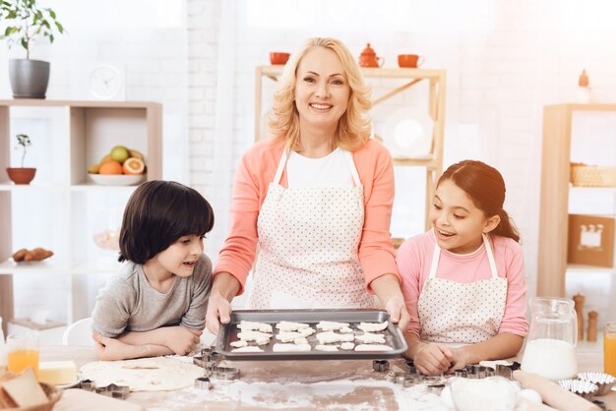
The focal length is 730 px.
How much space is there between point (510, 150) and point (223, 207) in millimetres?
1849

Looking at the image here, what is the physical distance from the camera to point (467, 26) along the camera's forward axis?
452 cm

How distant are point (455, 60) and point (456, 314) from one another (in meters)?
2.55

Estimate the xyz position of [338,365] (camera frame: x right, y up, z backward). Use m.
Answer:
(0.08, -0.44, -1.99)

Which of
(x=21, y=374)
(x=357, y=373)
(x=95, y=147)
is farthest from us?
(x=95, y=147)

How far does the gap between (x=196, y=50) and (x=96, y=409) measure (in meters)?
3.26

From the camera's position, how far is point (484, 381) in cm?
161

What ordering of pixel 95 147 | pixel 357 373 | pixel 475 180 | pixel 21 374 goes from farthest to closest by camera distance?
pixel 95 147 → pixel 475 180 → pixel 357 373 → pixel 21 374

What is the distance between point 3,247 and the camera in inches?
165

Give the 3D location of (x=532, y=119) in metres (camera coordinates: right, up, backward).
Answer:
(1.42, 0.54, -4.59)

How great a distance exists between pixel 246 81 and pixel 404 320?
280cm

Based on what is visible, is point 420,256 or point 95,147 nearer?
point 420,256

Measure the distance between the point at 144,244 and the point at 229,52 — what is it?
8.60 feet

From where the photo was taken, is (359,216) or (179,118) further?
(179,118)

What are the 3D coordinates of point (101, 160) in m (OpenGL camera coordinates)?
(-1.19, 0.26, -4.20)

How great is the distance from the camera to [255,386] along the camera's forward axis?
1.82 meters

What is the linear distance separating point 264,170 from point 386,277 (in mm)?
578

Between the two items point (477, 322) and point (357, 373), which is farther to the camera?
point (477, 322)

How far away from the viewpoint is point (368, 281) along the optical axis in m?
2.38

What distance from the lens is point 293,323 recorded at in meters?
2.06

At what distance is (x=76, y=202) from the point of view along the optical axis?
421 centimetres

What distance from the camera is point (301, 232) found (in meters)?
2.52

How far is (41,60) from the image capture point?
409 cm
